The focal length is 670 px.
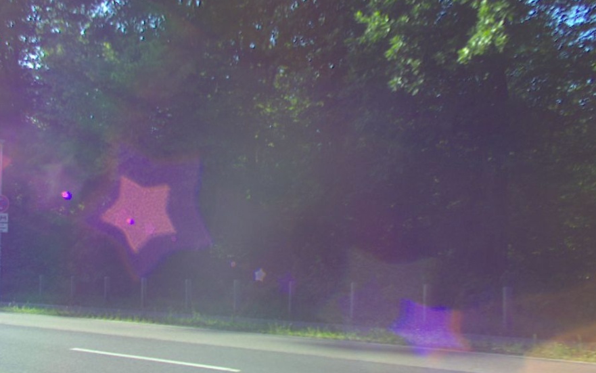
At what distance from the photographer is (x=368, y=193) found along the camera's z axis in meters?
17.1

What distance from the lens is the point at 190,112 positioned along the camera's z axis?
21246 mm

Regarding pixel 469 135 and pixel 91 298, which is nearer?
pixel 469 135

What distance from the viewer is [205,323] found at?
1454cm

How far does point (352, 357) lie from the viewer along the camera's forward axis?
9532mm

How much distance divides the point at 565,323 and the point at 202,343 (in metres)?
7.54

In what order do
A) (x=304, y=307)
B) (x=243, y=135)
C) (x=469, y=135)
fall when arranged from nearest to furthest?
(x=304, y=307) → (x=469, y=135) → (x=243, y=135)

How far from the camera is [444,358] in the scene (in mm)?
9454

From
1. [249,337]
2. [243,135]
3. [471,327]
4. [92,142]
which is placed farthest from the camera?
[243,135]

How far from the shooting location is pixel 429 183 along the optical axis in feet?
65.0

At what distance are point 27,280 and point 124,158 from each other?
8.14 metres

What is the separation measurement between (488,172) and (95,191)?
13.2 m

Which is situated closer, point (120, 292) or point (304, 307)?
point (304, 307)

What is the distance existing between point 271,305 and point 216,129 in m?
5.13

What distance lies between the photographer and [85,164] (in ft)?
68.3

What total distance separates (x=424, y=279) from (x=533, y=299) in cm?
350

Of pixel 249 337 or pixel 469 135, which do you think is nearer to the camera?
pixel 249 337

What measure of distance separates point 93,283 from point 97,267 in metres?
2.00

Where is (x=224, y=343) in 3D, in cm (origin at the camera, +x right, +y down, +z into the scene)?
(-122, 250, 1093)

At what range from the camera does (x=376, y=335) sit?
1316 centimetres

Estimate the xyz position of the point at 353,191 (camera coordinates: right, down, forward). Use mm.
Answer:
(1340, 147, 17458)

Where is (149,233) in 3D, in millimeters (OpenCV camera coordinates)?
(-5192, 1546, 23042)

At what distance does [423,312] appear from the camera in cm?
1591
